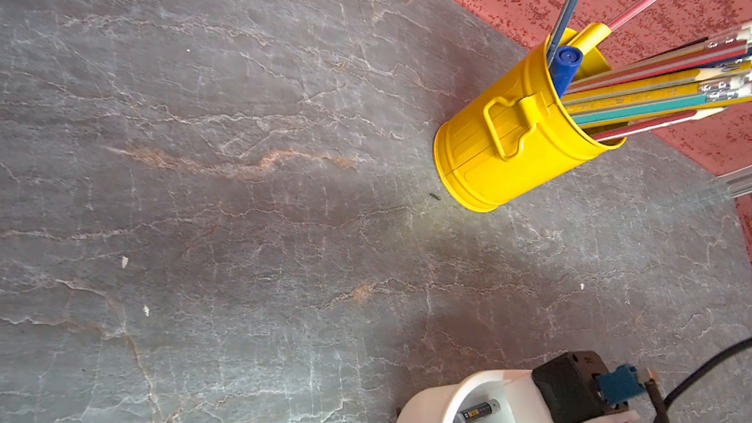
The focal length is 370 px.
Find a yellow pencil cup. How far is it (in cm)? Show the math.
Pixel: (512, 141)
Edge pixels: (453, 197), (564, 108)
Size in the image = √((564 − 453)² + (197 − 108)²) = 142 px
True size ≈ 10.9 cm
Distance from the camera = focal length × true size ÷ size in the image = 370 × 10.9 ÷ 142 = 28.4 cm
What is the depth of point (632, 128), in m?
0.260
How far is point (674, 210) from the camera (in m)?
0.533
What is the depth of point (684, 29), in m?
0.457
